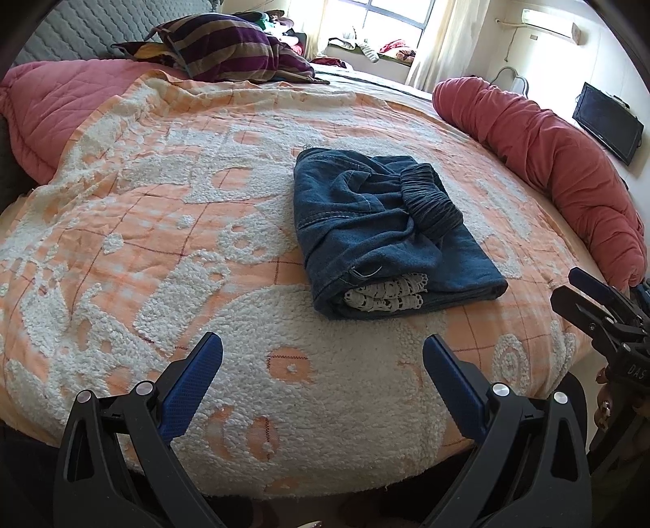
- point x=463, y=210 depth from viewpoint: 31.4 centimeters.
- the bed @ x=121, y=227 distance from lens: 17.3 centimeters.
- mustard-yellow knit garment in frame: No.
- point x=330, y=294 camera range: 14.3 centimeters.
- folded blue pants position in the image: x=386, y=240
